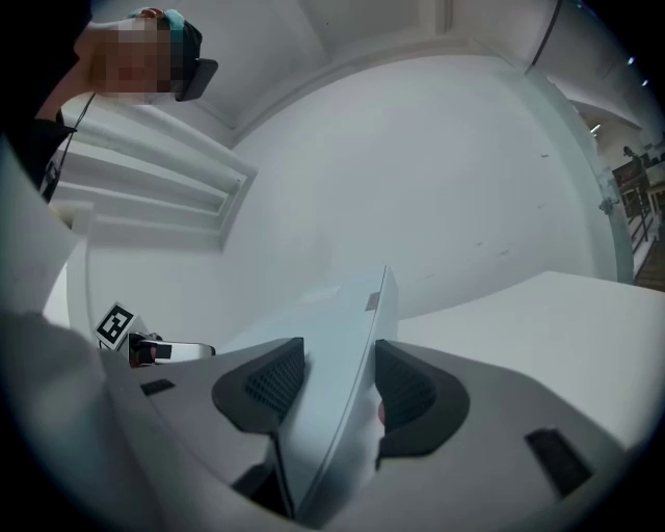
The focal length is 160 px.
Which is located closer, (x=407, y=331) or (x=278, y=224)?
(x=407, y=331)

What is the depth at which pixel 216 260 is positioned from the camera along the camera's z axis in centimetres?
104.8

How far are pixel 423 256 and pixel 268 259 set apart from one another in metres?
0.846

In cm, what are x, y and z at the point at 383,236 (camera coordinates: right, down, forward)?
(23.2, -12.4, 70.0)

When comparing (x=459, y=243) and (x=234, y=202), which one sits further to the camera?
(x=234, y=202)

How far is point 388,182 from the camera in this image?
2.224 ft

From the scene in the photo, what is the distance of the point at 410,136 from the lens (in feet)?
2.033

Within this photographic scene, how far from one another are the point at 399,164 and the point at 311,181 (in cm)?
46.7

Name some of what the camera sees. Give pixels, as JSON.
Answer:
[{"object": "panel", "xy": [343, 344]}]

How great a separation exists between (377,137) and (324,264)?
2.385 ft

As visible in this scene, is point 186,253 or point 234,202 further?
point 234,202

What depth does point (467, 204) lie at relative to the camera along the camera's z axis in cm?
56.1

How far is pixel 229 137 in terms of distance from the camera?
122.0 centimetres

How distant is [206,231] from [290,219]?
71.0 centimetres

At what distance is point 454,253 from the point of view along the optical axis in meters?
0.596

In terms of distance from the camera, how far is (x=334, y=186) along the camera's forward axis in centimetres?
76.7

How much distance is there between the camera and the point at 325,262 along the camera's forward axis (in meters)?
0.801

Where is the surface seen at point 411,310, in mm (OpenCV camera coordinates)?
(364, 217, 670)
